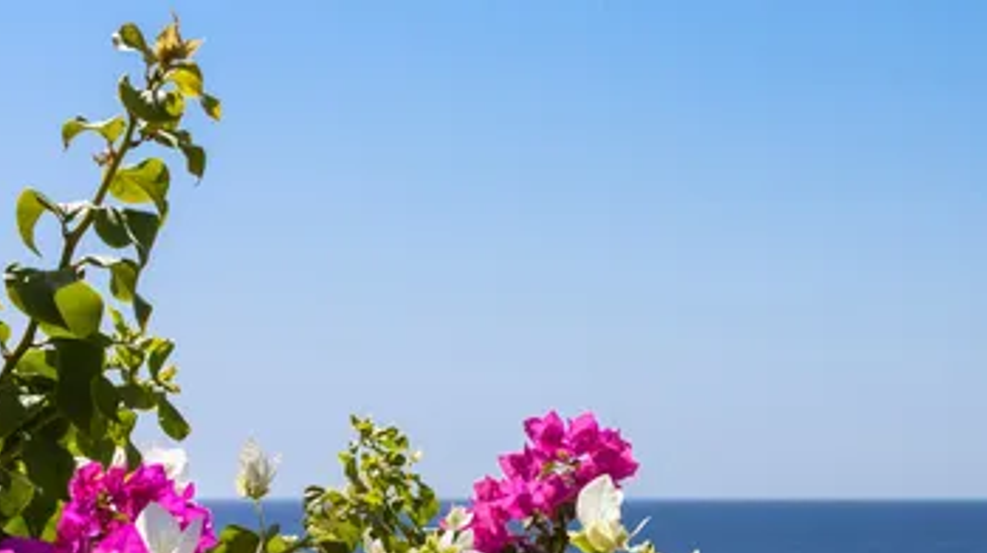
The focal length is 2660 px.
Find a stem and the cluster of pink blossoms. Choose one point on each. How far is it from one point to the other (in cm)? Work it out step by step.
Stem: pixel (74, 238), depth ≈ 162.2 cm
Cluster of pink blossoms: pixel (545, 478), depth ≈ 222.5 cm
Gap in the image plane ≈ 26.2 cm
Depth gap = 222.5 - 162.2 = 60.3 cm
Total distance = √(gap in the image plane² + depth gap²) = √(26.2² + 60.3²) = 65.7 cm
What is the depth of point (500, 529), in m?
2.24
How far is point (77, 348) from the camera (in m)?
1.57
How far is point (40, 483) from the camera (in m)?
1.61
